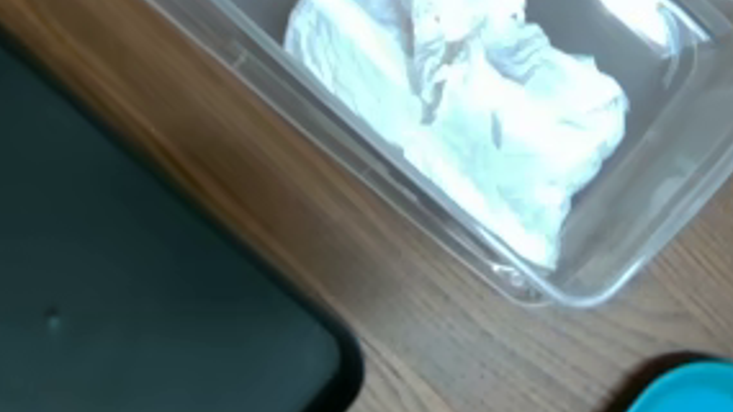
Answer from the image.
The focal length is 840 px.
The spot at [451, 189]: more than 60 cm from the lens or not? Reply YES or NO.
NO

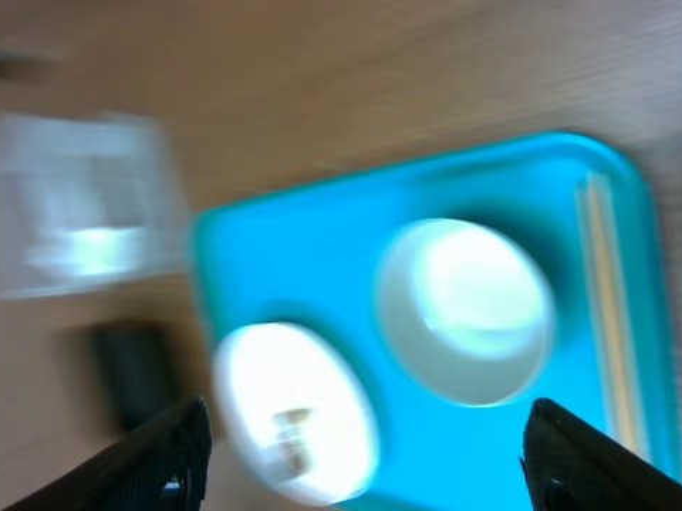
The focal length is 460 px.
The spot at [30, 273]: more than 100 cm from the lens or not? Reply YES or NO.
NO

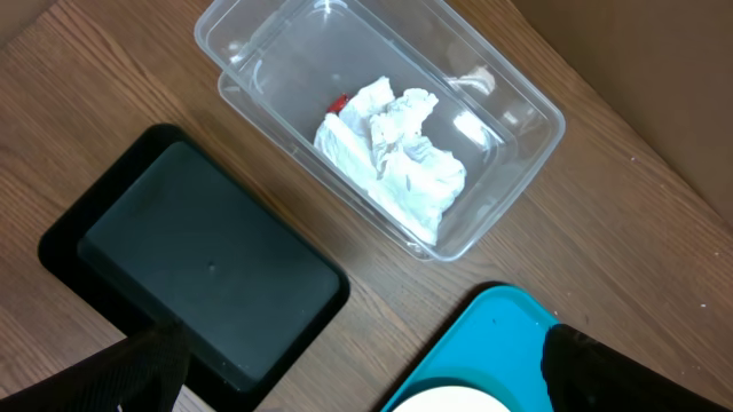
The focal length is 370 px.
The spot at [596, 33]: more than 61 cm from the lens or not? Reply YES or NO.
NO

